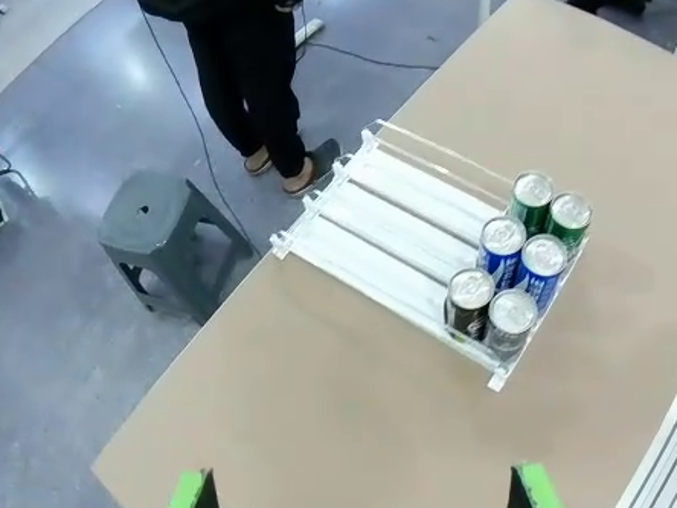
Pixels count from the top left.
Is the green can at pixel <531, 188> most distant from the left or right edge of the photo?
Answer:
left
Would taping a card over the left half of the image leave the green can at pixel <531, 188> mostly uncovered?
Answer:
yes
